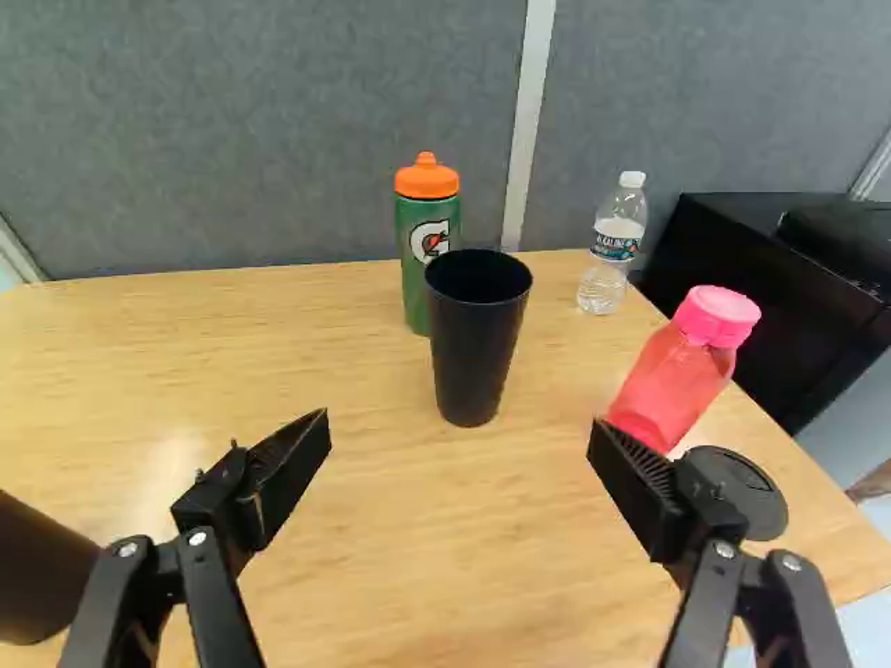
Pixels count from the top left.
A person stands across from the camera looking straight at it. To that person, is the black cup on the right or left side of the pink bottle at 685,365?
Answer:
right
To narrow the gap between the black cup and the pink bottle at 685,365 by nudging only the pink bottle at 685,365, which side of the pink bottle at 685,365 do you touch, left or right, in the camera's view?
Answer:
right
